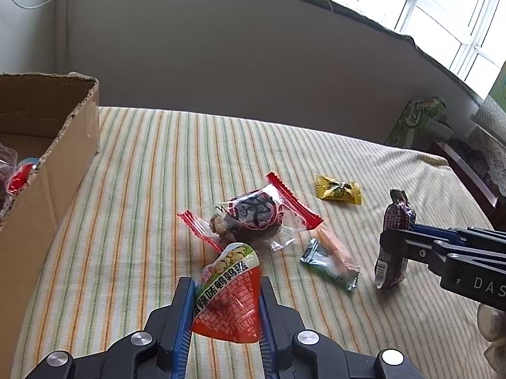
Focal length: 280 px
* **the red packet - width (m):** 0.025
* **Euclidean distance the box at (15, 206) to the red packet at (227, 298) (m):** 0.097
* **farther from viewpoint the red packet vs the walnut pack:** walnut pack
